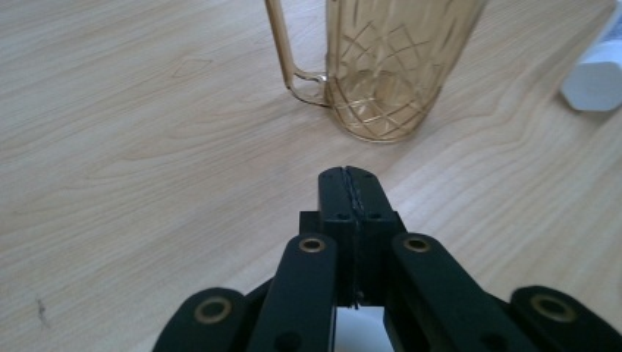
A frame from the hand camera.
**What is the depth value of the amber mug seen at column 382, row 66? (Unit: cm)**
I'd say 16.1 centimetres.

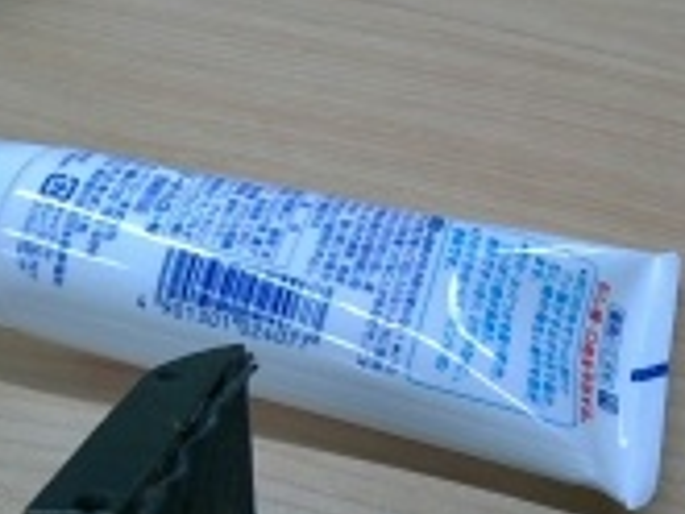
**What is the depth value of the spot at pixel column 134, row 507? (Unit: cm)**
I'd say 7.1 centimetres.

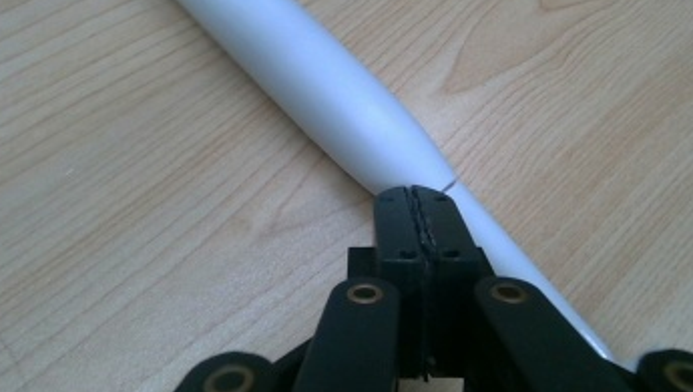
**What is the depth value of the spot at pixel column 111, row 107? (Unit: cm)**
I'd say 13.1 centimetres.

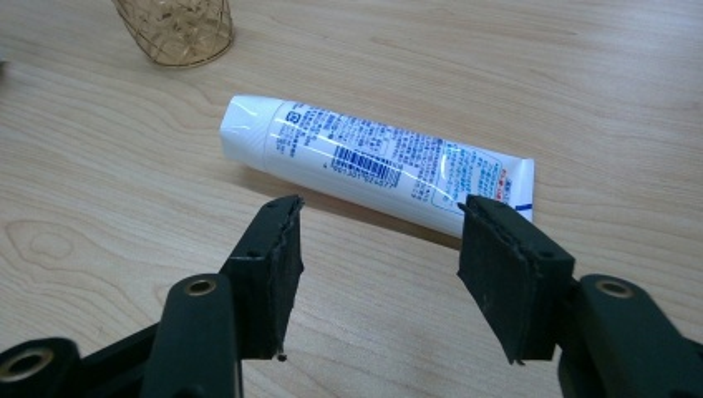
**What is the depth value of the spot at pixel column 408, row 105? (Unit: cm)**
I'd say 23.0 centimetres.

